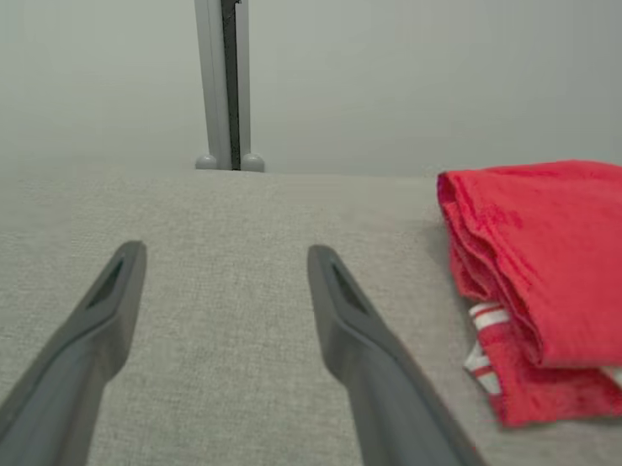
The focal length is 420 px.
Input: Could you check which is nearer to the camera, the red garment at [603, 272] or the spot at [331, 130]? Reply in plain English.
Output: The red garment at [603, 272], it seems.
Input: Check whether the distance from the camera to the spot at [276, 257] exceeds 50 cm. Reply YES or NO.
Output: NO
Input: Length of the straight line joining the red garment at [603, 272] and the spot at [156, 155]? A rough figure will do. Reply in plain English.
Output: approx 63 cm
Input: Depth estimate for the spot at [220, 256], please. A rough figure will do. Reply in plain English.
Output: Roughly 26 cm.
